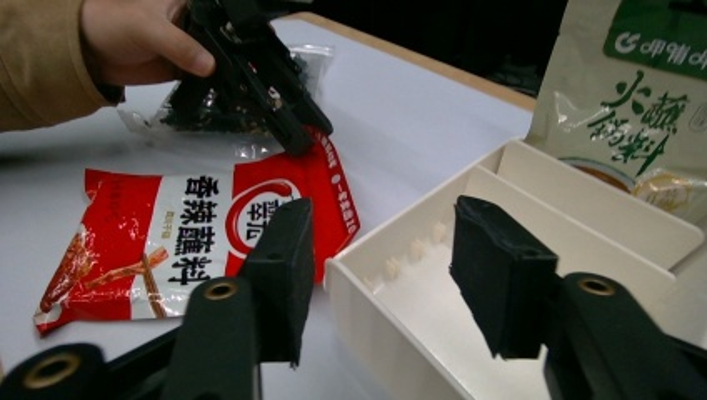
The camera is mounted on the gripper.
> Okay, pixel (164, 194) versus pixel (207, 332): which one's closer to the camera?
Pixel (207, 332).
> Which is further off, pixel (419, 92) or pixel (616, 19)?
Pixel (419, 92).
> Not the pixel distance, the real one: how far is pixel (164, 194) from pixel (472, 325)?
Around 0.255m.
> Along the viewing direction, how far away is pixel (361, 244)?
Around 0.210m.
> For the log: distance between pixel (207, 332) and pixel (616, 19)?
Around 0.277m.
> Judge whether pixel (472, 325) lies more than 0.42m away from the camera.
No.
